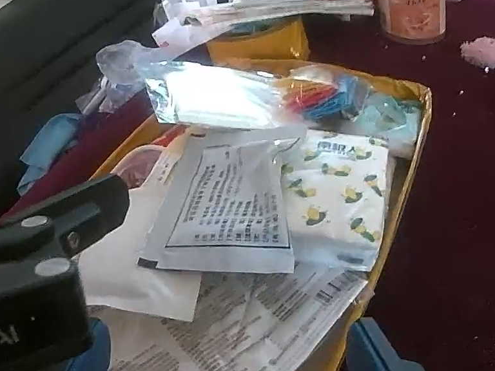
less depth (the pink fluffy puff at [490, 53] vs the lemon-print tissue pack at [332, 175])	lemon-print tissue pack
the lemon-print tissue pack at [332, 175] width (real) (centimeters)	5
3D distance between the pink fluffy puff at [490, 53] and the lemon-print tissue pack at [332, 175] (centimeters)	27
